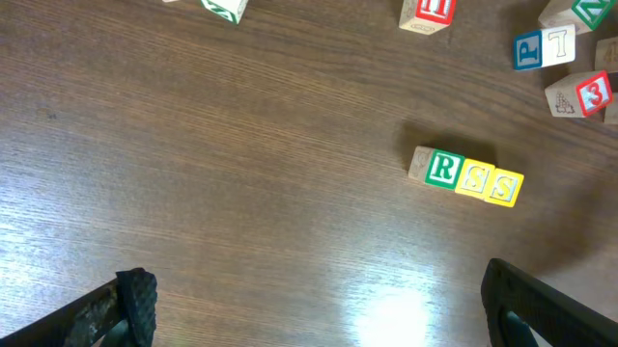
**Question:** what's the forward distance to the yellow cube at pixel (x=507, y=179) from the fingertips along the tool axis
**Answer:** It's 0.170 meters.

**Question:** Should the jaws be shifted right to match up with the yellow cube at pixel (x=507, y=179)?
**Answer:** Yes

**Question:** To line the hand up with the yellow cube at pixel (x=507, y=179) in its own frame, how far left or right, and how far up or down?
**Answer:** Shift 0.172 meters to the right and 0.051 meters down.

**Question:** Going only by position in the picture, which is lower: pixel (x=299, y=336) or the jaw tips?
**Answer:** In the picture, pixel (x=299, y=336) appears lower than the jaw tips.

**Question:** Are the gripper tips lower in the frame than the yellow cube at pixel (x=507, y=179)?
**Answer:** Yes.

